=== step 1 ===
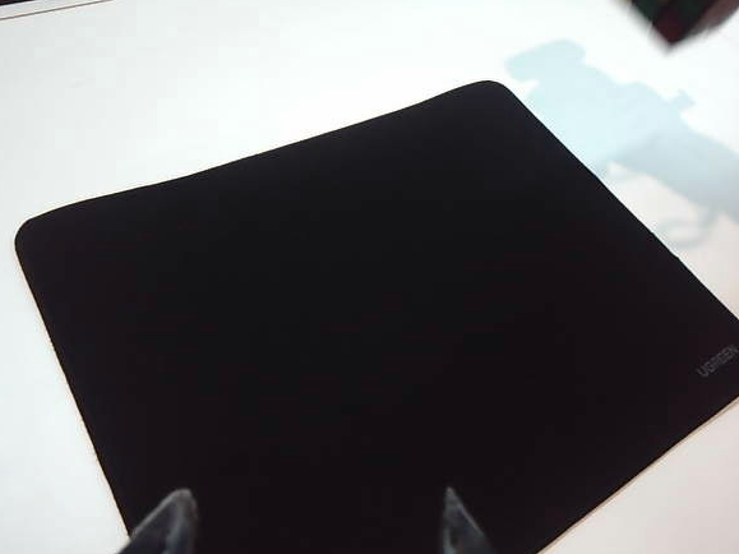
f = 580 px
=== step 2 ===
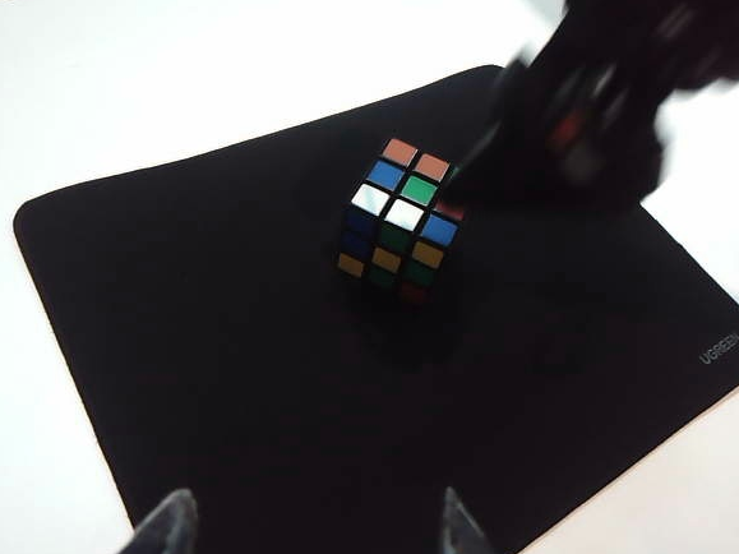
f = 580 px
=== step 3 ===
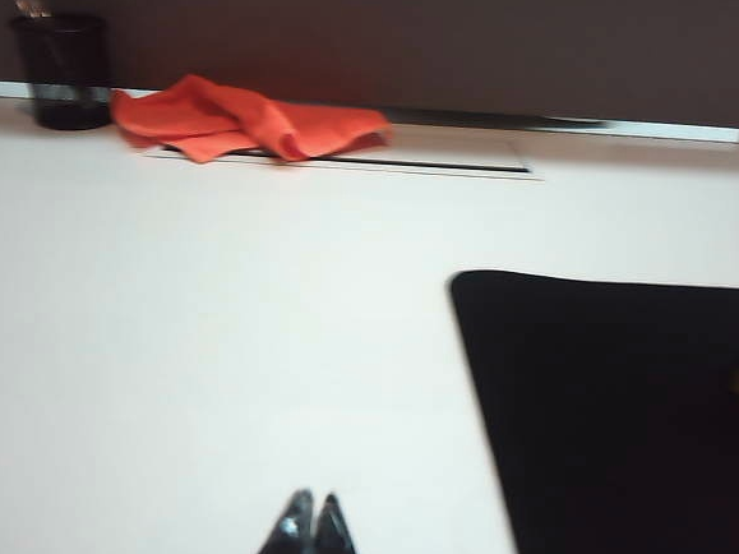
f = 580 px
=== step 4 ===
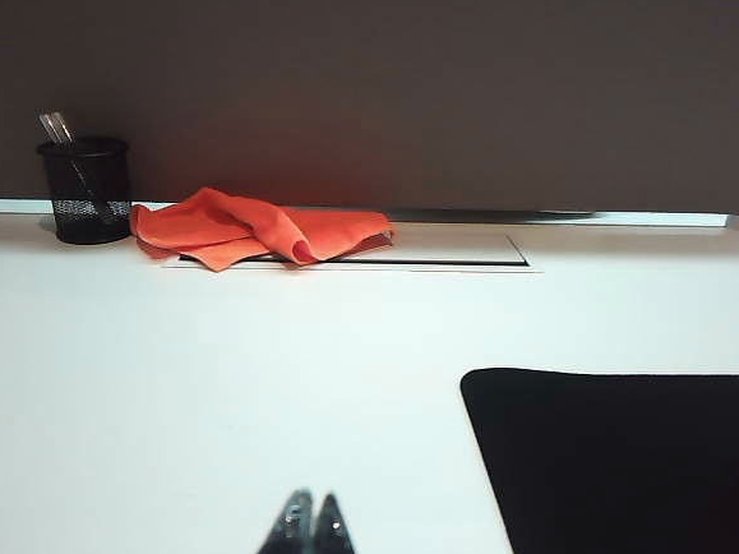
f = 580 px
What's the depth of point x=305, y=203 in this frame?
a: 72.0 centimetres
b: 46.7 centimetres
a
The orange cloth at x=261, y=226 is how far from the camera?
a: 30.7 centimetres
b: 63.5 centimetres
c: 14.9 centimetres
b
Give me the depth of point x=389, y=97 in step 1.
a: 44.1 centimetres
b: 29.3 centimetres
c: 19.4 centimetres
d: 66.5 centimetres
a
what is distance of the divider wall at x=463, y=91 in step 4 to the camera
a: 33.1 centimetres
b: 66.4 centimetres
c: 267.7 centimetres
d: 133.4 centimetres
b
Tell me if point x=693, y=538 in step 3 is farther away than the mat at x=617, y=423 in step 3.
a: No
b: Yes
a
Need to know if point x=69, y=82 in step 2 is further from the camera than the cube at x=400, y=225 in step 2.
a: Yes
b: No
a
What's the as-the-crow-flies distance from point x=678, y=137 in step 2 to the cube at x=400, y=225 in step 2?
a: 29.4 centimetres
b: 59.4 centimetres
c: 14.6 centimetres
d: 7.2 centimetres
a
